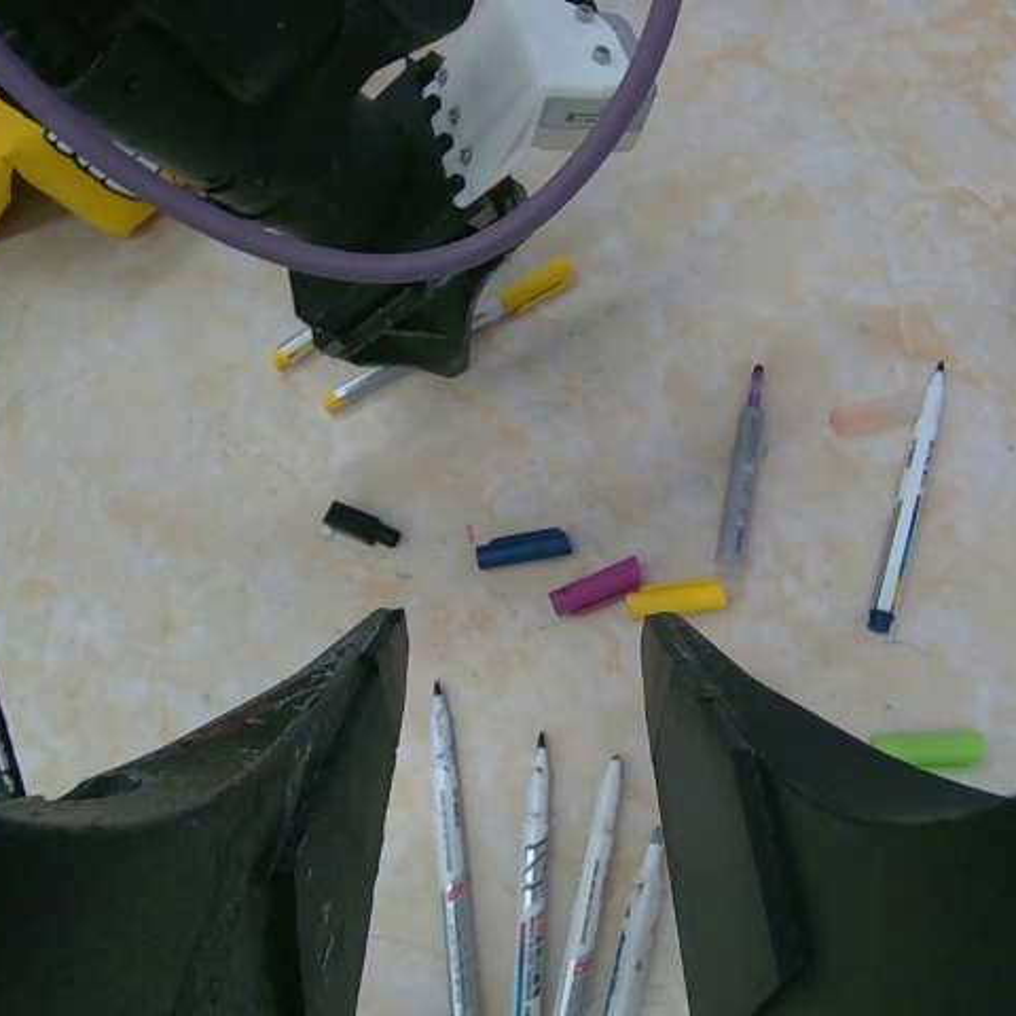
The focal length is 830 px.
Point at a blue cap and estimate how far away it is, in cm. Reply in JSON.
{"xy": [540, 545], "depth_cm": 36.5}
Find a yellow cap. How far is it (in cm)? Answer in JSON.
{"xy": [545, 280], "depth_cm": 41.6}
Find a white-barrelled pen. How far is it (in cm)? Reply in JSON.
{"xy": [451, 856], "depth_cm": 32.7}
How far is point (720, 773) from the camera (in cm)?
8.9
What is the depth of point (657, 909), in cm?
31.5
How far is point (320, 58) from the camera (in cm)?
20.8
